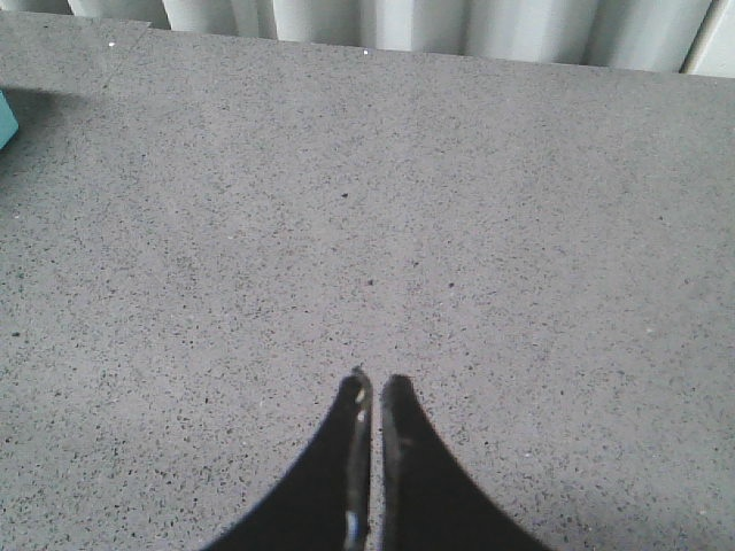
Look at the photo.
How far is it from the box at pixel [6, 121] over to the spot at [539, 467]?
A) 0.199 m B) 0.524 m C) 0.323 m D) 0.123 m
B) 0.524 m

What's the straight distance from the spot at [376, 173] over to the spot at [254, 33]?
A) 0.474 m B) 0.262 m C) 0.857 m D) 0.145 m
B) 0.262 m

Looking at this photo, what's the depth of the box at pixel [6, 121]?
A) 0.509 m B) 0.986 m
A) 0.509 m

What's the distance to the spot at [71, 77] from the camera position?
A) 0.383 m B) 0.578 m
B) 0.578 m

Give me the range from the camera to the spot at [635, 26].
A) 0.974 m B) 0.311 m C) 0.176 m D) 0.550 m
D) 0.550 m

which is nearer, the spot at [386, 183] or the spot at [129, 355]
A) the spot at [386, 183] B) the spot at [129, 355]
B) the spot at [129, 355]

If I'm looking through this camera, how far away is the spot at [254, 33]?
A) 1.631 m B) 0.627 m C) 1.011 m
B) 0.627 m

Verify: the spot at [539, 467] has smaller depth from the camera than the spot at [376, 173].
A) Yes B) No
A) Yes

